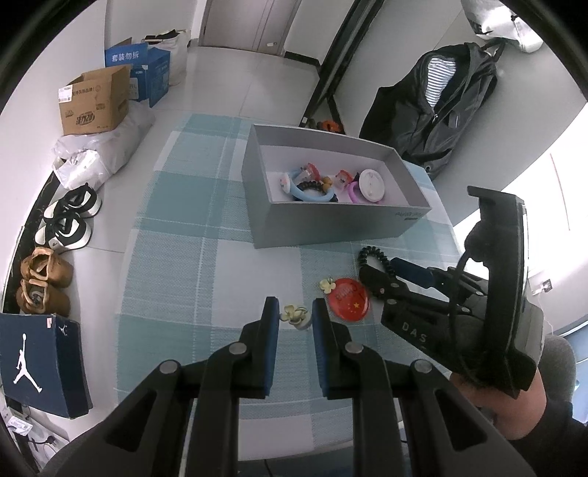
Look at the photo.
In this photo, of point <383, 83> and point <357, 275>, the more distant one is point <383, 83>.
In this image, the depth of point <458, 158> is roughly 40.3 cm.
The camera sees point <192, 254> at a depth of 17.2 cm.
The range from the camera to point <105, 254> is 49.1 cm.
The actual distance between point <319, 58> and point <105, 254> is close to 236.8 cm.
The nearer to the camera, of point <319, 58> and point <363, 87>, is point <363, 87>.
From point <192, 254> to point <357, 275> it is 15.4 cm.
